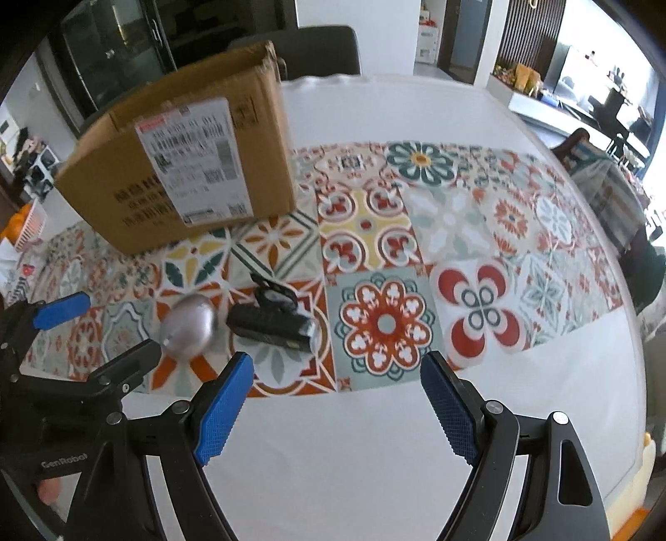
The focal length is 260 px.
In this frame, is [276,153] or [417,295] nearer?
[276,153]

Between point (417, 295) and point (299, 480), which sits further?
point (417, 295)

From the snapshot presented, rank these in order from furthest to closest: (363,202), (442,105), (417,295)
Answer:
(442,105) > (363,202) > (417,295)

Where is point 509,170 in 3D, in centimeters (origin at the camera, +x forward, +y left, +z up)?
(29.1, -25.8, 17.3)

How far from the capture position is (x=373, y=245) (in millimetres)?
241

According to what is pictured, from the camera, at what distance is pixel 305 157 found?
0.300 meters

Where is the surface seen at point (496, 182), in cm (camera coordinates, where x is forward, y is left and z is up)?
(27.9, -21.7, 14.1)

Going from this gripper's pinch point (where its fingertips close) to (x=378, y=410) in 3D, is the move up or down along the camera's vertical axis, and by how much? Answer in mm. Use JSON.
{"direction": "down", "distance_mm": 59}

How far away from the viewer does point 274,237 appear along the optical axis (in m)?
0.249

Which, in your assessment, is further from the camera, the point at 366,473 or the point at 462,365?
the point at 462,365

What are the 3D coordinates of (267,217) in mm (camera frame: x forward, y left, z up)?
(250, 71, 72)

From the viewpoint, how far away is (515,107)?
4.657 ft

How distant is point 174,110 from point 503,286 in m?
0.321

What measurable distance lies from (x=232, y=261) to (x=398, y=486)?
0.833ft

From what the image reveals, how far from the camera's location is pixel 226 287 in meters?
0.228

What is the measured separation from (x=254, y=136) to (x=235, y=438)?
0.239m

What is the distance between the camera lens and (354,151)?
30.3 centimetres

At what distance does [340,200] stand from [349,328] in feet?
0.456

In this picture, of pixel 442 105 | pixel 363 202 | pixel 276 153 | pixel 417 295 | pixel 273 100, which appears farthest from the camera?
pixel 442 105

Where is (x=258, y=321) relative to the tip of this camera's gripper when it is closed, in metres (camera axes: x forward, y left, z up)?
(0.057, 0.060, 0.011)

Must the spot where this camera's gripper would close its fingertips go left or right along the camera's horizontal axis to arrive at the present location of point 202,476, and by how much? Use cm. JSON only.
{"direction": "left", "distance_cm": 3.7}

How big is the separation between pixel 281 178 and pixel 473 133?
1.132 ft

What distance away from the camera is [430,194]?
0.879 feet

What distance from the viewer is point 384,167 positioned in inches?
11.34

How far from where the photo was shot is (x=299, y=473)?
162mm

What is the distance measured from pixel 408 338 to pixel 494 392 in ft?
0.314

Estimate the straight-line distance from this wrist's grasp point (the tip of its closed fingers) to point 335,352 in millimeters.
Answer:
74
